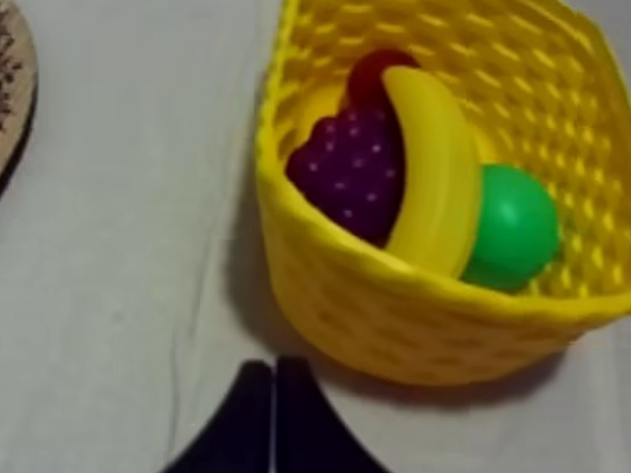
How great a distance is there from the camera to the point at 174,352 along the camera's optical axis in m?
0.282

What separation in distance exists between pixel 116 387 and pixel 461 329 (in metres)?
0.146

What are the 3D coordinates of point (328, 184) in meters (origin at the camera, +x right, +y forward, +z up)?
(0.006, 0.299, 0.024)

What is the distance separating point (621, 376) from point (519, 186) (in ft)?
0.416

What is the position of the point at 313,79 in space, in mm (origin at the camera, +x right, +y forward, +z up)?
(-1, 380, 92)

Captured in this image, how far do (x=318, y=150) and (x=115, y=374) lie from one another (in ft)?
0.455

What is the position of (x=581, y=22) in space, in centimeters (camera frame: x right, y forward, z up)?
(15.1, 33.5, 12.0)

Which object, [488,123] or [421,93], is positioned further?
[488,123]

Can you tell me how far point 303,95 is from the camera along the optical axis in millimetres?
374

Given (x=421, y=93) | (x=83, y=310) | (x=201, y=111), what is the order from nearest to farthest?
(x=83, y=310)
(x=421, y=93)
(x=201, y=111)

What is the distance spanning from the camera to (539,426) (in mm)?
303

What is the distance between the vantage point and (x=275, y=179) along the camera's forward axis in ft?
0.701

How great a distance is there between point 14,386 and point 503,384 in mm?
231

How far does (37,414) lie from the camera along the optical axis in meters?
0.251

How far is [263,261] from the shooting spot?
12.58 inches

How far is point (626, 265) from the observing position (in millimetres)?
275

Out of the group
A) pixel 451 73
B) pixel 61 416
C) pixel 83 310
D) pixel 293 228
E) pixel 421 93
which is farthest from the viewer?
pixel 451 73

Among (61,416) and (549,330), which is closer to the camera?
(549,330)

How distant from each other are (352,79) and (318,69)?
0.024 metres

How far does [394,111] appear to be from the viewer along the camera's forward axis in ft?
1.078

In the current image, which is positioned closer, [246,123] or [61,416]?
[61,416]

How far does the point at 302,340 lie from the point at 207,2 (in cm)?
24.9

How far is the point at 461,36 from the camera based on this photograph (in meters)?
0.374
